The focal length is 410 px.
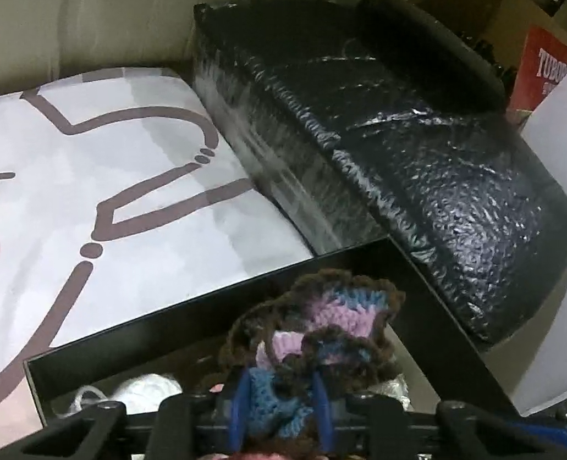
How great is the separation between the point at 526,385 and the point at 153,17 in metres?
0.605

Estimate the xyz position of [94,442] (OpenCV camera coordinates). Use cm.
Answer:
(-4.0, 4.3, 7.1)

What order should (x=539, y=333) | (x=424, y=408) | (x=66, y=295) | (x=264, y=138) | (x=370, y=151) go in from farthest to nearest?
(x=539, y=333)
(x=264, y=138)
(x=370, y=151)
(x=424, y=408)
(x=66, y=295)

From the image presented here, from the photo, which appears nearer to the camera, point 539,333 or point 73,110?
point 73,110

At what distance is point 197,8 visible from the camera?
32.5 centimetres

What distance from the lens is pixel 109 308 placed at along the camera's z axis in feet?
0.698

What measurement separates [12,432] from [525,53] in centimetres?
52.6

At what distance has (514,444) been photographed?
6.9 cm

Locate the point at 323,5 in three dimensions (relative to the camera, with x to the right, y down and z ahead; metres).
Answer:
(0.041, -0.240, 0.388)

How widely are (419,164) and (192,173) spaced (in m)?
0.164

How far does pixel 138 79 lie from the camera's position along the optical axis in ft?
1.146

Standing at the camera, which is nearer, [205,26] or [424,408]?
[424,408]

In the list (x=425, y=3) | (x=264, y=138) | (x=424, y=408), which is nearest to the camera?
(x=424, y=408)

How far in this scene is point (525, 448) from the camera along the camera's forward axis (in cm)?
6.6

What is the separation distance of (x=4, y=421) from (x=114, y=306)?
0.090 meters

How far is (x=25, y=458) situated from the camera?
0.191 feet

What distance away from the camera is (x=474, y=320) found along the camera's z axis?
0.211 meters

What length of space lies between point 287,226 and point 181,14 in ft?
0.767

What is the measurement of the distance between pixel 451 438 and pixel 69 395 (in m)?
0.152

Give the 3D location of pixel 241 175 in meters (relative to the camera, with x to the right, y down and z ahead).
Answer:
(-0.033, -0.044, 0.321)

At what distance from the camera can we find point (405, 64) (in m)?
0.349

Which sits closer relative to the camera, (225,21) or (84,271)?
(84,271)

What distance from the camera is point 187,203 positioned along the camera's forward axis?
281 millimetres
